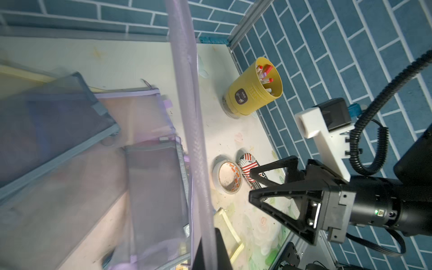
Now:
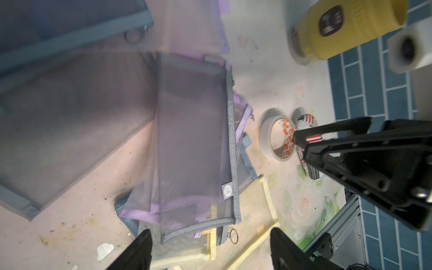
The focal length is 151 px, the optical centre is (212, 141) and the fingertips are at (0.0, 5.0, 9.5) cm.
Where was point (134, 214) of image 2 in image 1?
[118, 267]
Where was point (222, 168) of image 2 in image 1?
[183, 213]
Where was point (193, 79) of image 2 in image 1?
[152, 156]
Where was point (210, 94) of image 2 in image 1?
[166, 162]
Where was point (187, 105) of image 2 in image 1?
[150, 174]
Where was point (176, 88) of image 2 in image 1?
[140, 164]
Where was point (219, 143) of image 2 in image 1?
[179, 194]
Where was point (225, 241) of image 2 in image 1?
out of view
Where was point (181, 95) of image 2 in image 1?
[144, 170]
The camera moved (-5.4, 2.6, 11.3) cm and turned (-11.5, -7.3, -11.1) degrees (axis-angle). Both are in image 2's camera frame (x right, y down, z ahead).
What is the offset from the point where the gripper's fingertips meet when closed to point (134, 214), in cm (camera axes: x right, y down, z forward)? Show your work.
Same point in image 1: (118, 267)
Lens distortion: small, but non-square pixels can throw off triangulation
Depth ≈ 19.5 cm
Right of the camera ≈ -10.0 cm
Down from the camera ≈ 8.8 cm
From the fingertips = (right, down, depth) - fingertips = (-10.0, 8.8, 19.5) - (0.0, 5.0, 9.5) = (-10.0, 3.8, 10.0) cm
If I closed now, would that point be between the fingertips? no
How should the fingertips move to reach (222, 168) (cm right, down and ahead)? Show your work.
Same point in image 1: (183, 213)
Lens distortion: small
Corrected for the turn = (183, 213) rotated by (11.5, 7.3, 11.1) degrees = (194, 173)
Parallax in x = 194 - 222 = -28 px
Pixels from centre = 194 - 212 = -18 px
Depth = (focal length · move right - pixels from centre · move ahead) / parallax = (151 · (-5.4) - (-18) · 11.3) / (-28) = (-815.4 - (-203.4)) / (-28) = -612 / (-28) = 21.9 cm
Right of the camera ≈ 1.5 cm
Down from the camera ≈ 3.7 cm
From the fingertips = (right, down, depth) - fingertips = (1.5, 3.7, 21.9) - (0.0, 5.0, 9.5) = (1.5, -1.3, 12.4) cm
If I closed now, would that point be between the fingertips? no
